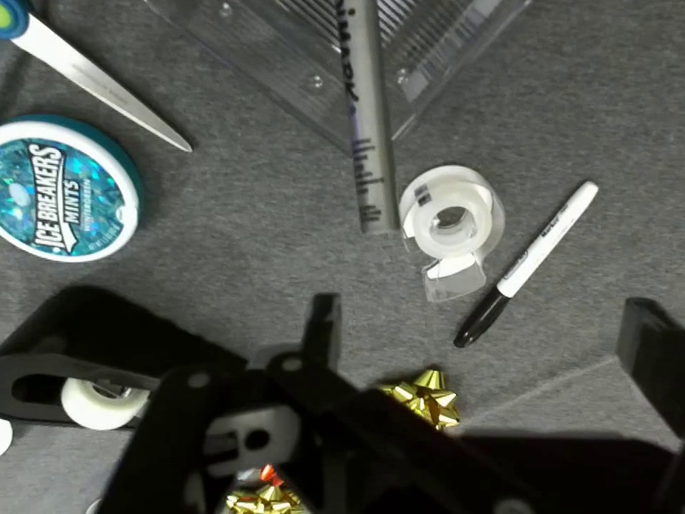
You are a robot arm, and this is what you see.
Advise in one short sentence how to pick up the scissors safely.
Grip them by the handle and keep clear of the pointed blade.
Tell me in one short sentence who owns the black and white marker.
I can't tell from the photo who owns the marker.
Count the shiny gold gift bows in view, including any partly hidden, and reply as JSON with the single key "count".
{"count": 2}
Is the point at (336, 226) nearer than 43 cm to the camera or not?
Yes.
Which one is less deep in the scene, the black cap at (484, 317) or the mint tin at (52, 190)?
The mint tin.
